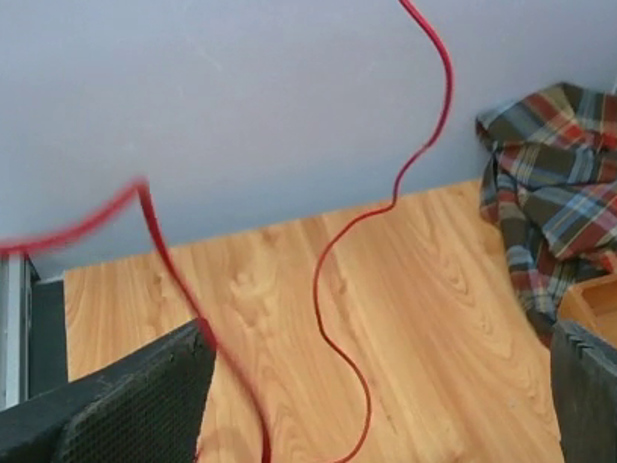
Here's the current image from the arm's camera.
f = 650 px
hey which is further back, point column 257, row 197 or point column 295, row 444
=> point column 257, row 197
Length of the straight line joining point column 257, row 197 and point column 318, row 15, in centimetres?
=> 22.0
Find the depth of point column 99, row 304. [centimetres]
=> 65.8
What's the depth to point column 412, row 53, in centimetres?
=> 67.7
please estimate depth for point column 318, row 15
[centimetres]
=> 62.6
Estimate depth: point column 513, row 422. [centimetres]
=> 53.4
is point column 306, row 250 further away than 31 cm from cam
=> yes
